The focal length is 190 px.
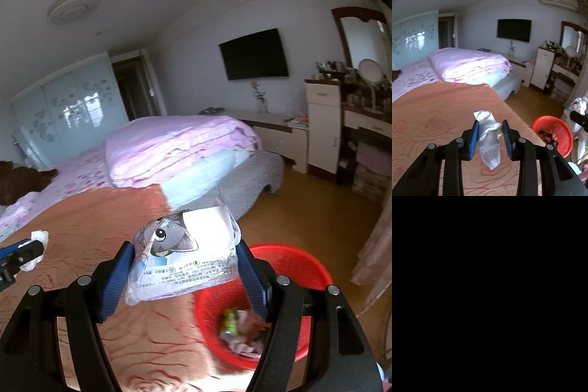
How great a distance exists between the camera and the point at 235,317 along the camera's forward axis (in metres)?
0.278

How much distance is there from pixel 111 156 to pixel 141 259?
961 millimetres

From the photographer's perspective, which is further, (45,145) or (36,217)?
(45,145)

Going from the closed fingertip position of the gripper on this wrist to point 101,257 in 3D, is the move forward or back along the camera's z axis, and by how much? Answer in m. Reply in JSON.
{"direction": "forward", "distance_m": 0.146}

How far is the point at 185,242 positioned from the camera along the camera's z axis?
102mm

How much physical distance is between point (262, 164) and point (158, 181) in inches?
25.27

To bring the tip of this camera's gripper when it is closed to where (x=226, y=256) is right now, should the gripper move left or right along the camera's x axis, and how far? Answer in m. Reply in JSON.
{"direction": "right", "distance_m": 0.025}

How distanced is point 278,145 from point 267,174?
58.3cm

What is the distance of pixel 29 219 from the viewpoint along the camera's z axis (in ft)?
2.594

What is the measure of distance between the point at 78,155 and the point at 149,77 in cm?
269.7

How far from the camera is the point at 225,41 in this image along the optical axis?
1.664 metres

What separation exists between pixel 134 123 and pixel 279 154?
60.74 inches

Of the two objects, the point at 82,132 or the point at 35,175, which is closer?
the point at 35,175

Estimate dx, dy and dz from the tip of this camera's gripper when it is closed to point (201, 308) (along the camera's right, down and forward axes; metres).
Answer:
(0.017, 0.115, 0.093)

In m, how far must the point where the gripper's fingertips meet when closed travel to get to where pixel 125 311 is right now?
0.145

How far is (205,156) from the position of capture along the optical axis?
3.139 feet

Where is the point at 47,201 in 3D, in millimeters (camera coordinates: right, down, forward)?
(-978, 33, 938)

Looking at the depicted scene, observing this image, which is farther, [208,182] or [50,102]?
[50,102]

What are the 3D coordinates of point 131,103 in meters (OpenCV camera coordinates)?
(-1.386, -2.054, 3.554)

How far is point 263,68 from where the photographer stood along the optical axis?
1.497 metres

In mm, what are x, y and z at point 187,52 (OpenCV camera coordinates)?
(-99, -2307, 2325)

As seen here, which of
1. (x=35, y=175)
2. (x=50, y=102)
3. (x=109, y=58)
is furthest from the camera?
(x=109, y=58)

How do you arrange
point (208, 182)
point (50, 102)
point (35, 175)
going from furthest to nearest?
1. point (50, 102)
2. point (35, 175)
3. point (208, 182)

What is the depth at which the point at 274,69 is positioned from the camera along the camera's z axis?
1405 millimetres

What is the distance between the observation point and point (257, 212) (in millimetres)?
1143

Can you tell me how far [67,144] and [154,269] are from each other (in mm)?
3862

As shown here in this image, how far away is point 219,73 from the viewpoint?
2.094m
